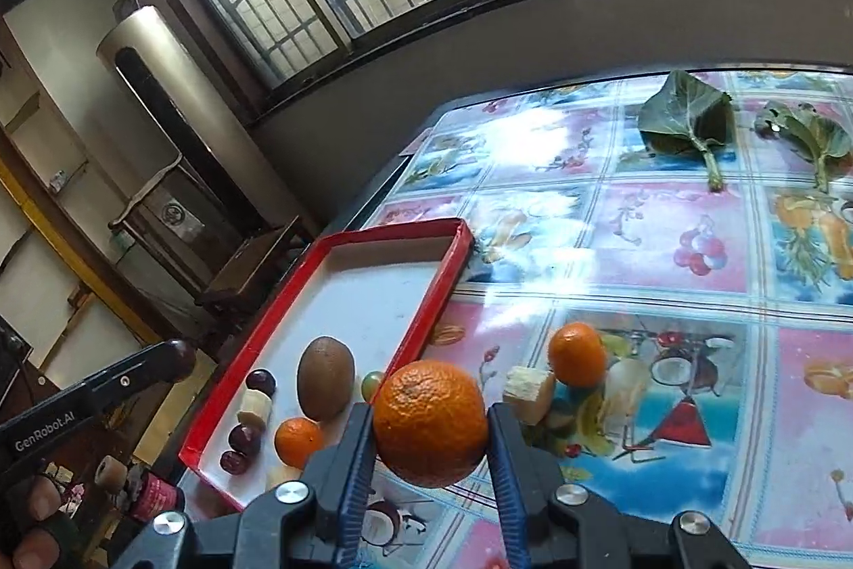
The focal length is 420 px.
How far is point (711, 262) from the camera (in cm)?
22.8
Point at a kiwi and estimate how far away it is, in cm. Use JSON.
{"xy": [326, 377], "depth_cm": 28.2}
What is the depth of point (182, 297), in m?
1.738
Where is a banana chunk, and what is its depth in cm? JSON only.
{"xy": [529, 394], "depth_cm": 20.7}
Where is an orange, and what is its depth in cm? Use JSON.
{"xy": [431, 423], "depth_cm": 10.0}
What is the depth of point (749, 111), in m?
0.288
